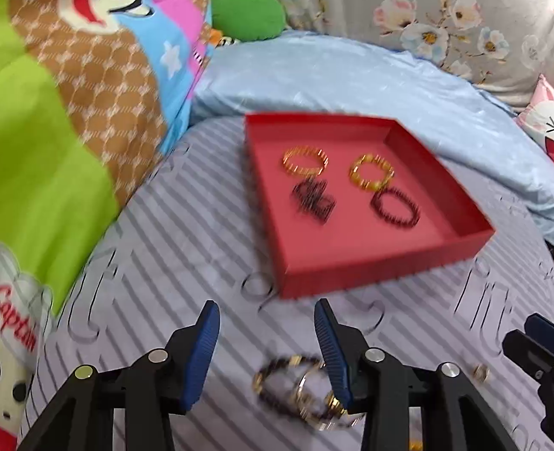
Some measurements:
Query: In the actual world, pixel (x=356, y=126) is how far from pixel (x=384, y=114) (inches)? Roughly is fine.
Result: 4
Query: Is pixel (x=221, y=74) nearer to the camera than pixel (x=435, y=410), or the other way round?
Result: pixel (x=435, y=410)
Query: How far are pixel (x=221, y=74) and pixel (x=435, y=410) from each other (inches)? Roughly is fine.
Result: 22
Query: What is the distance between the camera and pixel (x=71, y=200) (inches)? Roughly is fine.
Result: 8
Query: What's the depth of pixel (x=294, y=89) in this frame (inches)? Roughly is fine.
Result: 17
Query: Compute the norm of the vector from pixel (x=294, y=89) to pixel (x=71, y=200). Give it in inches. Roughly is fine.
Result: 15
